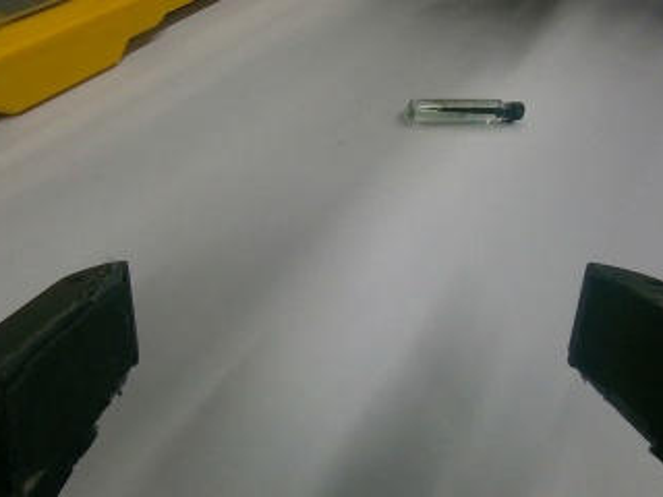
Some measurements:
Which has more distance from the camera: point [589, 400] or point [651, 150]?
point [651, 150]
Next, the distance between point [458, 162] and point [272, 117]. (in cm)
8.0 centimeters
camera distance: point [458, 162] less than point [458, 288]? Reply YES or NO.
NO
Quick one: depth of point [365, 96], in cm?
20.5 centimeters
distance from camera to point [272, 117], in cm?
18.9 centimeters
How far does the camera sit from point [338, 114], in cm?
19.6 centimeters
